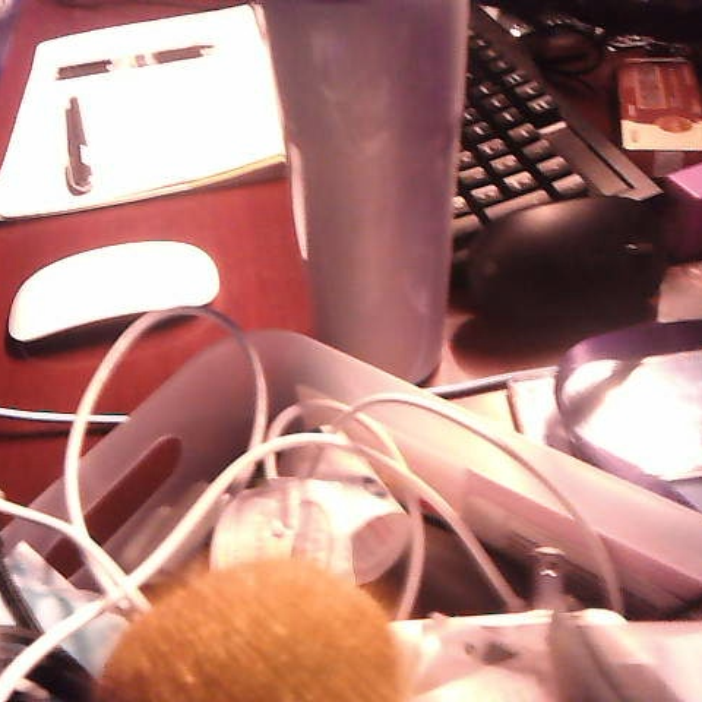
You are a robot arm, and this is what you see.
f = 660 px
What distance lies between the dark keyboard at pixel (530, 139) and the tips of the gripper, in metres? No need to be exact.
Close to 0.36 m.
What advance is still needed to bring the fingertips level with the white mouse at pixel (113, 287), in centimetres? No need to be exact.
About 27 cm.
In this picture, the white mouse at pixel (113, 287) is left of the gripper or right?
Pretty sure it's left.
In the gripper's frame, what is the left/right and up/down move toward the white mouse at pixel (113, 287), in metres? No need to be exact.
The gripper should go 0.12 m left and 0.08 m down.
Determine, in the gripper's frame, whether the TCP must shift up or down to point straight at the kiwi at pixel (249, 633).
In the gripper's own frame, the vertical direction toward the kiwi at pixel (249, 633) is down.
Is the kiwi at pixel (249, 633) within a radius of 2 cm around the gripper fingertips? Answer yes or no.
No.
